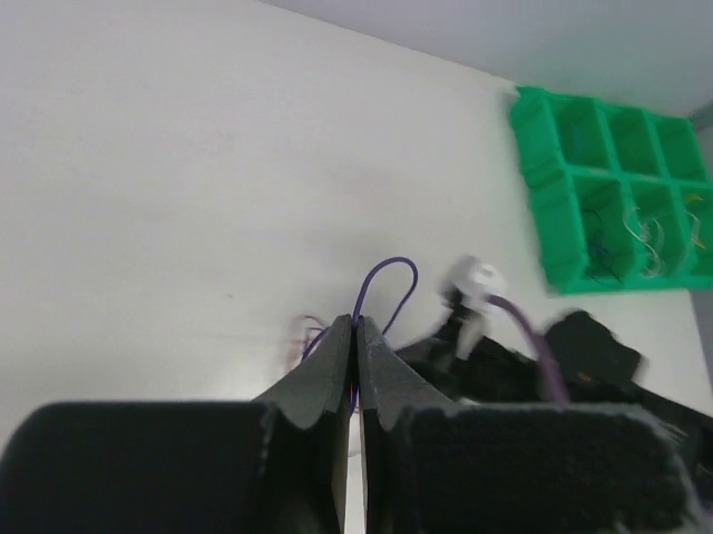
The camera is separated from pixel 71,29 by 49.9 cm.
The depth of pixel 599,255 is 68.7 cm.
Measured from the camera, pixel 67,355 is 41.3 cm away.
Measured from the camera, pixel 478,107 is 70.7 cm away.
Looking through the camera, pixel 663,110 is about 83.6 cm away.
